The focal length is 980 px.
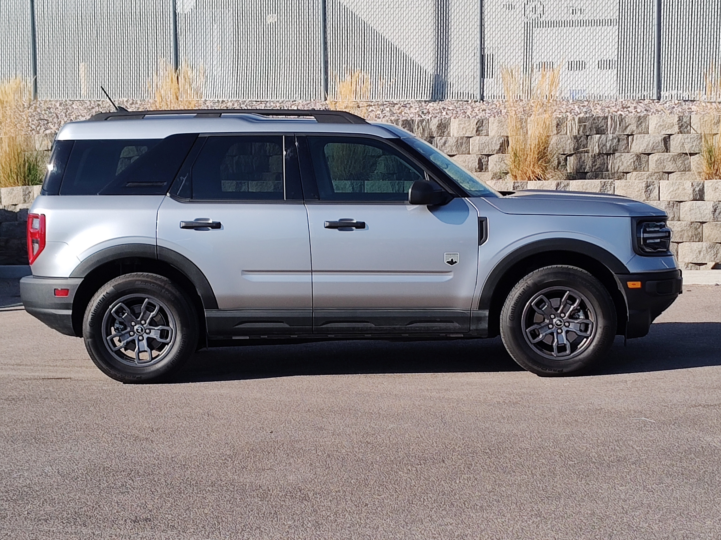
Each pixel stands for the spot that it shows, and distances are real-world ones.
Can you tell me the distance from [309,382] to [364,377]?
42cm

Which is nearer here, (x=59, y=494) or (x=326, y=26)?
(x=59, y=494)

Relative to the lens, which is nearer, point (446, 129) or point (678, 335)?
point (678, 335)

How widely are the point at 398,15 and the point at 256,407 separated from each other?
611 inches

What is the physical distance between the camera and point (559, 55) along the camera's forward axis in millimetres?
20228

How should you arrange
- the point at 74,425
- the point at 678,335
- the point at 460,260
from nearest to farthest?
the point at 74,425
the point at 460,260
the point at 678,335

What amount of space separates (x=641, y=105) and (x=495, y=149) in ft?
20.3

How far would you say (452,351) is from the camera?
26.8 feet

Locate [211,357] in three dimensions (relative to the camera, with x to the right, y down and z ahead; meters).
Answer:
(-1.22, 0.72, 8.05)

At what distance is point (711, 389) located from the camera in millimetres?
6584

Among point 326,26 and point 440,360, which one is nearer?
point 440,360

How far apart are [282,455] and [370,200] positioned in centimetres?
236

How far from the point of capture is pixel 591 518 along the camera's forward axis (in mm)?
4252

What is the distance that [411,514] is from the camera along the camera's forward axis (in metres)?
4.31

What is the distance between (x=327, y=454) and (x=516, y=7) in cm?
1694

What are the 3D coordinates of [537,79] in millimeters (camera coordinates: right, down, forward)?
(2730, -2945, 15207)

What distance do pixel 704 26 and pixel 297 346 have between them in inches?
559

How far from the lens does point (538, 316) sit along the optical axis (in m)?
7.04

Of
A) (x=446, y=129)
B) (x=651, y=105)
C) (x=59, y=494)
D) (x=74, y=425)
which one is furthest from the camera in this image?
(x=651, y=105)

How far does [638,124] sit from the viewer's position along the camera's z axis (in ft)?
45.7

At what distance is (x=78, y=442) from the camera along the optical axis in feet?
17.8

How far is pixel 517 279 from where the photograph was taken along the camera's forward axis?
23.5 ft

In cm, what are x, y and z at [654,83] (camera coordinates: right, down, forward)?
(570, -362, 1918)
